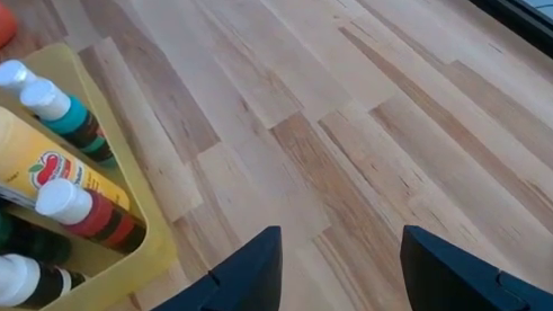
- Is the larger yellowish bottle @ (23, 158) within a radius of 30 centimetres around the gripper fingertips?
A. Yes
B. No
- A. Yes
